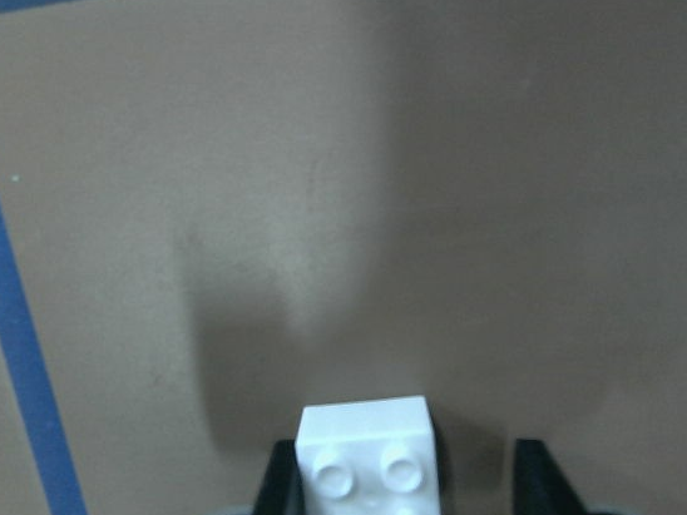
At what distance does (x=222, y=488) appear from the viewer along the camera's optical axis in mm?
173

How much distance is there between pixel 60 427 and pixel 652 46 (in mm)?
193

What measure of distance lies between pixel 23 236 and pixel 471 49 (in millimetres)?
130

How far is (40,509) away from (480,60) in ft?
0.591

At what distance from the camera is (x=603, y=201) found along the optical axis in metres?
0.152

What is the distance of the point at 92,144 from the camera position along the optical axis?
0.156 meters

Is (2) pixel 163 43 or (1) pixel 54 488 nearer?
(2) pixel 163 43

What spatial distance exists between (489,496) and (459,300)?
61 millimetres

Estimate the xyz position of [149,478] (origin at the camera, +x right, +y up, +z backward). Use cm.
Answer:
(-5.7, -6.5, -17.4)

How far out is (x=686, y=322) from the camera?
0.157 metres

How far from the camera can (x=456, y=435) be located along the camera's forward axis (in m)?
0.166

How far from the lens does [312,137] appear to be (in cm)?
15.2

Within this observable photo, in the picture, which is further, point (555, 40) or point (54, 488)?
point (54, 488)

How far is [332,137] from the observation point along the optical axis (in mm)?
152

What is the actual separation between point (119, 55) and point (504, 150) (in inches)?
4.03

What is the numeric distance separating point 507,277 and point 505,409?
3.9 cm

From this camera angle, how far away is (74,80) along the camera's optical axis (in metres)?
0.153

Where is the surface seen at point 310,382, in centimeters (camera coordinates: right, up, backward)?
(-0.9, -3.6, -16.5)

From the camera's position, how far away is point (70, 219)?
16.0 cm

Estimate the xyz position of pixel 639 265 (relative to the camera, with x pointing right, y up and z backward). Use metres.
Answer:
(0.081, -0.002, -0.154)
